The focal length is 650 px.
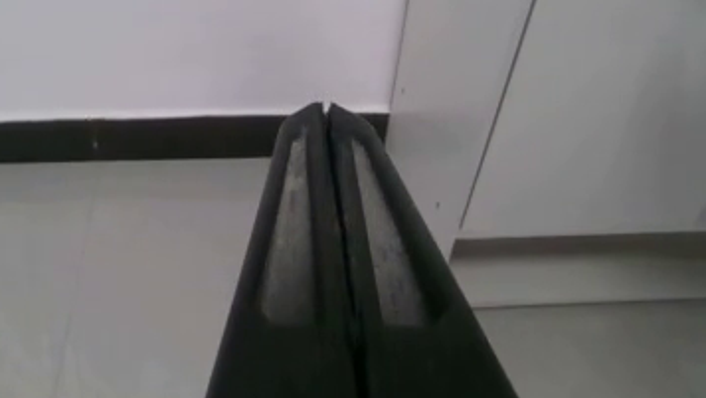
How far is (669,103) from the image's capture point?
51.0 centimetres

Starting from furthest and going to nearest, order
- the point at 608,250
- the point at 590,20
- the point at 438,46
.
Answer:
the point at 608,250 > the point at 438,46 > the point at 590,20

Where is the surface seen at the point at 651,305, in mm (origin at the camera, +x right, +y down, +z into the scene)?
(316, 113, 741)

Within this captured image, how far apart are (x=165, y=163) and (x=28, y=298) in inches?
8.58

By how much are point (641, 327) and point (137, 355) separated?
0.519 metres

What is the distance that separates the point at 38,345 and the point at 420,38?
47.8 centimetres

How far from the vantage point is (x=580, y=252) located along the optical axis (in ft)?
2.429

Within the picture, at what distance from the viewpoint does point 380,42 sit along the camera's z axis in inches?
27.38

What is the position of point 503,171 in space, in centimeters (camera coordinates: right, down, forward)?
(11.7, -2.3, 53.4)

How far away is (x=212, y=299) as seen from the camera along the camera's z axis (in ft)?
2.161

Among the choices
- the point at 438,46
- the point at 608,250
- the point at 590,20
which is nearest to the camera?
the point at 590,20

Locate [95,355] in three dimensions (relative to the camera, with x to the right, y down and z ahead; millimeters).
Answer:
(-250, 152, 604)

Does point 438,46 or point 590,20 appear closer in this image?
point 590,20

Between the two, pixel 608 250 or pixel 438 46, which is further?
pixel 608 250

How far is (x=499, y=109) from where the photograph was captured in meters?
0.482

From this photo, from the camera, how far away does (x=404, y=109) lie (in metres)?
0.700

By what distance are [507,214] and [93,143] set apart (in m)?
0.457

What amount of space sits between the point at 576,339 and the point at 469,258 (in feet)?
0.432

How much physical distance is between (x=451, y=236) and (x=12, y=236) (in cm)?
46.4

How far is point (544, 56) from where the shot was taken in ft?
1.479

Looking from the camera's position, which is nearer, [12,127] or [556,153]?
[556,153]

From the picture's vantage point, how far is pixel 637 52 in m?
0.465

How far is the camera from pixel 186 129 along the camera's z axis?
0.718 meters
